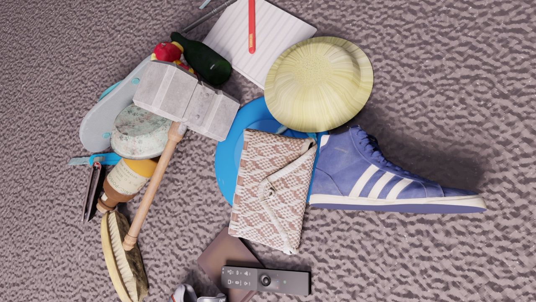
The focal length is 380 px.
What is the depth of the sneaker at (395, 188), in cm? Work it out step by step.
Edge pixels: (309, 197), (486, 206)
True span across the view ≈ 25.0 cm
Apparent span = sqrt((486 - 309)^2 + (206 - 197)^2) = 177 px
Distance = focal length * true span / apparent span = 380 * 25.0 / 177 = 53.7 cm
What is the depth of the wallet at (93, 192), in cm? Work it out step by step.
Edge pixels: (98, 162), (84, 222)
True span across the view ≈ 12.8 cm
Apparent span = sqrt((98 - 84)^2 + (222 - 162)^2) = 62 px
Distance = focal length * true span / apparent span = 380 * 12.8 / 62 = 78.5 cm
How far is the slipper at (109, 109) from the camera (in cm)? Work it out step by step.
Edge pixels: (148, 56), (98, 152)
True span across the view ≈ 22.7 cm
Apparent span = sqrt((148 - 98)^2 + (152 - 56)^2) = 108 px
Distance = focal length * true span / apparent span = 380 * 22.7 / 108 = 79.9 cm
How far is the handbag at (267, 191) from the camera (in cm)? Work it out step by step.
Edge pixels: (282, 135), (263, 244)
True span across the view ≈ 17.5 cm
Apparent span = sqrt((282 - 263)^2 + (244 - 135)^2) = 111 px
Distance = focal length * true span / apparent span = 380 * 17.5 / 111 = 59.9 cm
